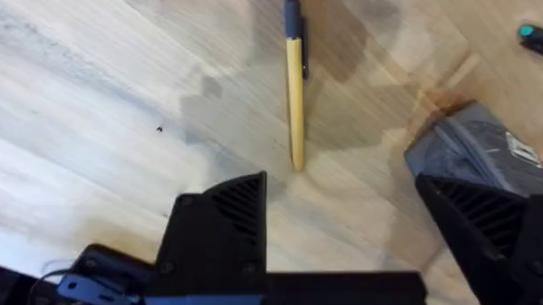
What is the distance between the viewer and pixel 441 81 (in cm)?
27.0

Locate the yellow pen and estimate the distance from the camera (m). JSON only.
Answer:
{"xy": [295, 98], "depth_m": 0.252}

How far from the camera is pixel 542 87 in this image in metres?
0.287

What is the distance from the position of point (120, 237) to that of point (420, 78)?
0.968 ft

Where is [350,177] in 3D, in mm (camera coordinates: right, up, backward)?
(73, -24, -307)

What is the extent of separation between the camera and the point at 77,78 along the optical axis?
8.87 inches

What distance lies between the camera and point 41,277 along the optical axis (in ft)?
1.025

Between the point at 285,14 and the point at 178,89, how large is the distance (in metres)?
0.091

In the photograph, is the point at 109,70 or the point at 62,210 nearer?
the point at 109,70

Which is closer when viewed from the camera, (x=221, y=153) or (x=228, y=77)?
(x=228, y=77)

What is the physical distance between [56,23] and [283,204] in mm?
223

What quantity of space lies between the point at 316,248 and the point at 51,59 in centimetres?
28.7

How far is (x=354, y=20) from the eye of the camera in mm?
235

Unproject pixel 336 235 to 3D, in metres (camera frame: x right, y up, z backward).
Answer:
(0.068, -0.087, -0.345)

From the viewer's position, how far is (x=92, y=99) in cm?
23.4

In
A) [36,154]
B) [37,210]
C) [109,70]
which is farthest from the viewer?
[37,210]

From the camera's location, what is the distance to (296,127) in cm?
26.4

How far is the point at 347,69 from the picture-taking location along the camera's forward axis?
9.93 inches
